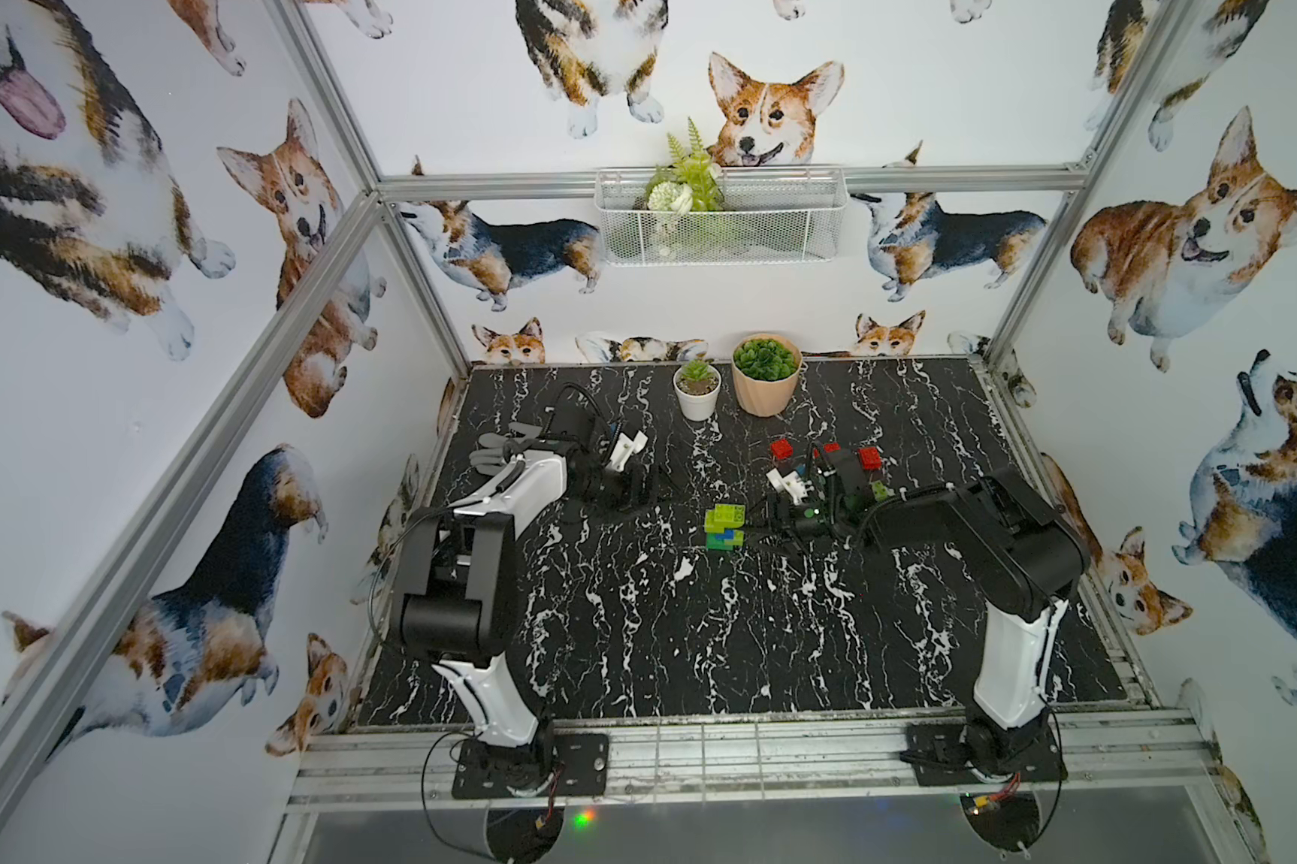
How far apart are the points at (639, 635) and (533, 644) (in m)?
0.160
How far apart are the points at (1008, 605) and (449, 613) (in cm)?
51.2
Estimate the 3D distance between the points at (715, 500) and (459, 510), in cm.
56.4
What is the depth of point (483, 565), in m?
0.491
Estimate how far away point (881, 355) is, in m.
1.289
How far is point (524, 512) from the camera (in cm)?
58.6
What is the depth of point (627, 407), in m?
1.168
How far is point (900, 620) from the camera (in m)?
0.878
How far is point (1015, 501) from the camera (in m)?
0.569
